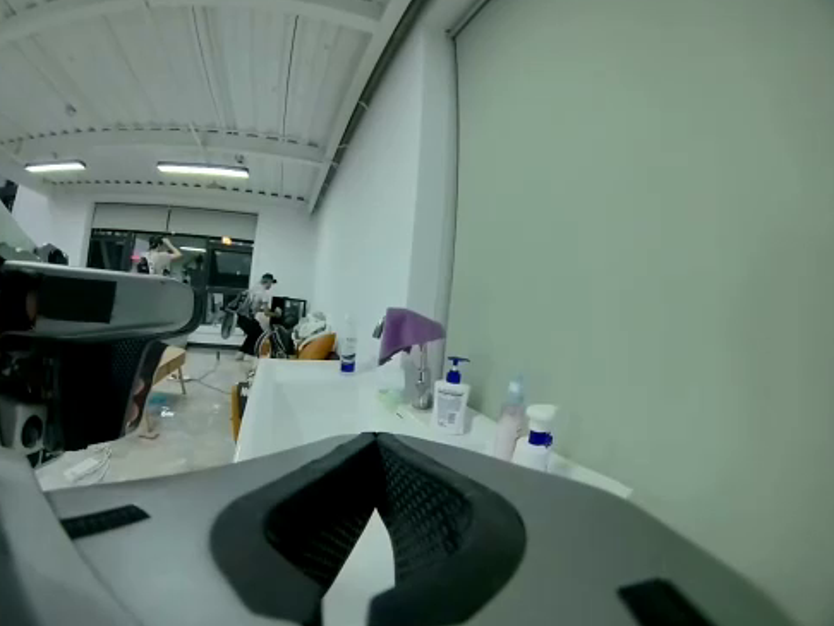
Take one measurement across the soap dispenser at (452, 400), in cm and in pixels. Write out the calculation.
Physical span ≈ 16.3 cm
Opposite edges: (452, 357), (452, 433)
Span in pixels = 433 - 357 = 76 px
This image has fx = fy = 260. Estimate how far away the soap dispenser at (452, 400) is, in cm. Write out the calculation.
Depth = focal length * physical span / span in pixels = 260 * 16.3 / 76 = 55.8 cm
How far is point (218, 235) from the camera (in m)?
3.989
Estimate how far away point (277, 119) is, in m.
2.218
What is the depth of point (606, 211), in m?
0.458
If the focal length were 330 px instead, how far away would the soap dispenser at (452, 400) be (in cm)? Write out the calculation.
Depth = focal length * physical span / span in pixels = 330 * 16.3 / 76 = 70.8 cm
